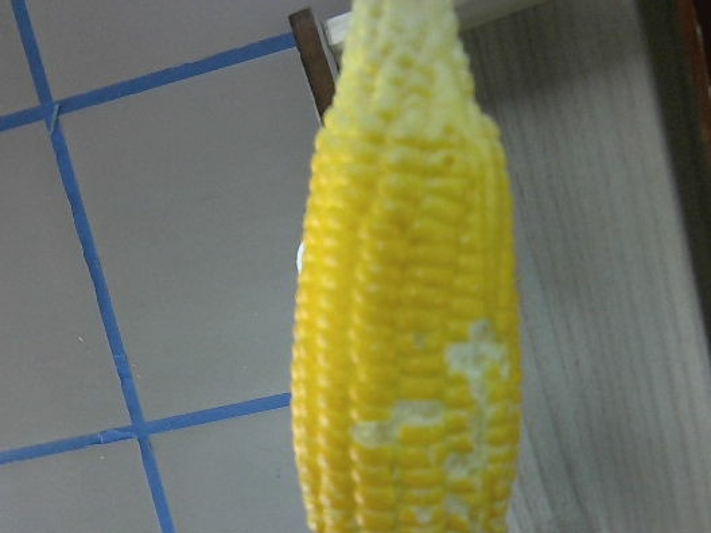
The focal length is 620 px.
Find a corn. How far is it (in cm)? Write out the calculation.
Pixel: (405, 378)
Endpoints: (295, 323), (517, 323)
Apparent span = 517 − 295 = 222 px
Real span ≈ 4.4 cm
Depth = focal length × real span / apparent span = 620 × 4.4 / 222 = 12.3 cm
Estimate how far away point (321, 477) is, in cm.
12.3
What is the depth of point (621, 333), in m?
0.296
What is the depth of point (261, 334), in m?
0.458
